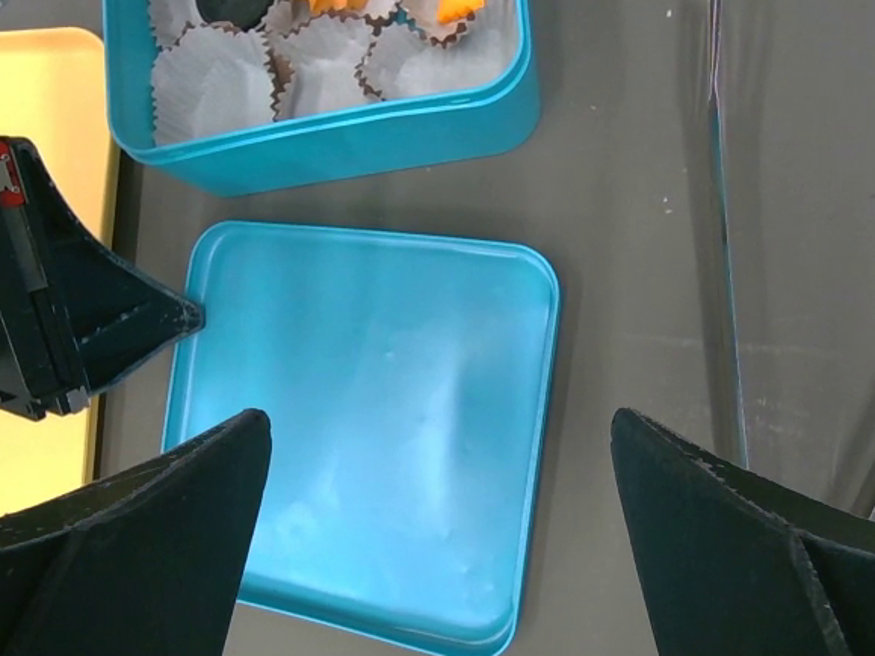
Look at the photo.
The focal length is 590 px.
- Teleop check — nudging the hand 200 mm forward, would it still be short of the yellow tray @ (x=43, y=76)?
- yes
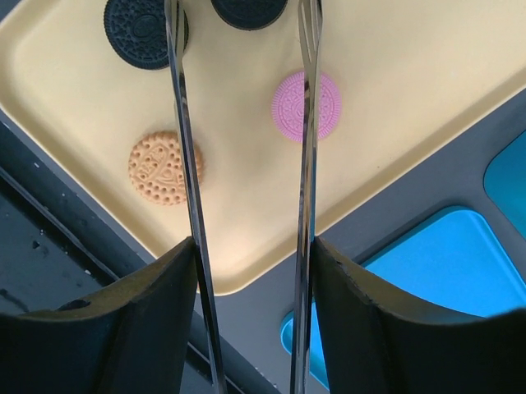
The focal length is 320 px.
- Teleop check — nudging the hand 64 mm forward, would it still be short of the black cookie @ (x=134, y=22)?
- yes
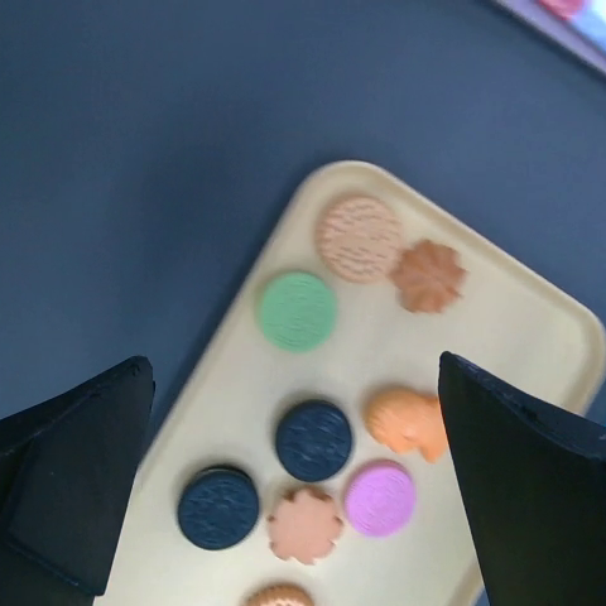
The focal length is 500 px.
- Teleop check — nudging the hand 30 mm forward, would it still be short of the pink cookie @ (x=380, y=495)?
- no
